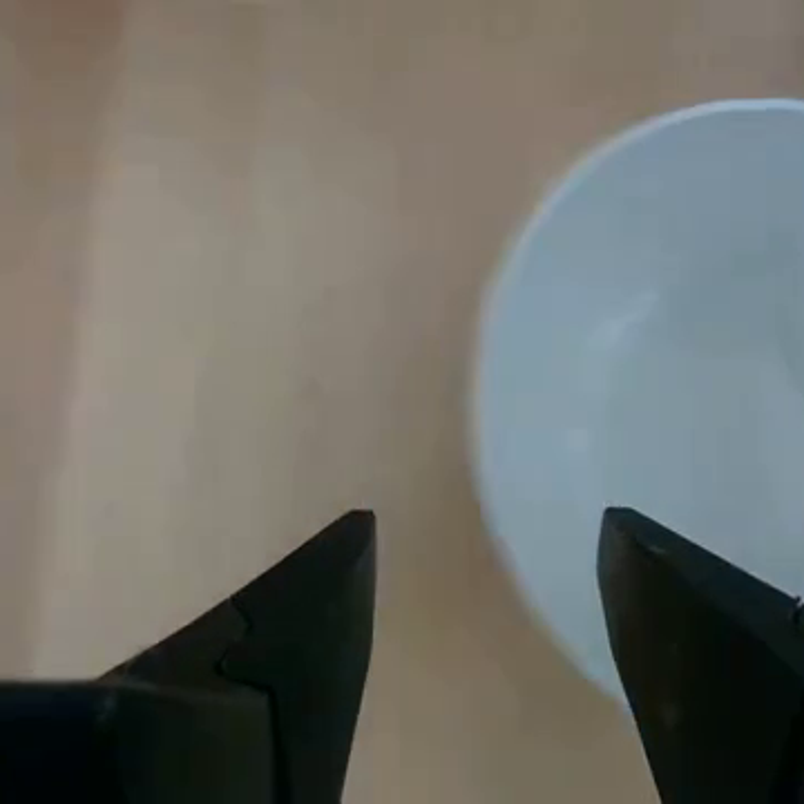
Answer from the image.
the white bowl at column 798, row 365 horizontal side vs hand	Right.
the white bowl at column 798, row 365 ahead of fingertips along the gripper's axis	5.2 inches.
